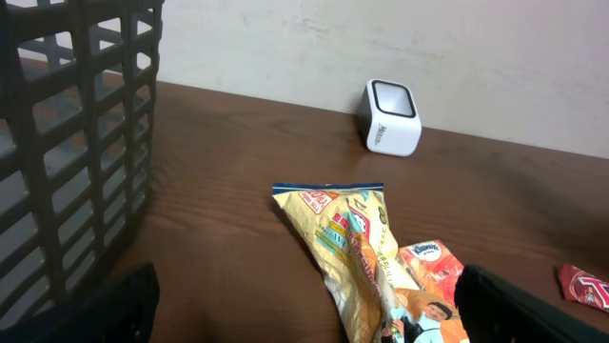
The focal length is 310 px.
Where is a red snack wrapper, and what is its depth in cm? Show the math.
Pixel: (584, 289)
Edges: (580, 302), (589, 273)
Span in pixels = √((589 - 580)² + (302 - 273)²) = 30 px
True span ≈ 3.4 cm
Depth = focal length × true span / span in pixels = 310 × 3.4 / 30 = 35.1 cm
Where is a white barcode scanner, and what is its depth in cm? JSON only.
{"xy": [387, 115], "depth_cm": 49.5}
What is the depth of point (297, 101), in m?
0.611
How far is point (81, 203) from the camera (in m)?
0.166
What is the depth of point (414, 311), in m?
0.220
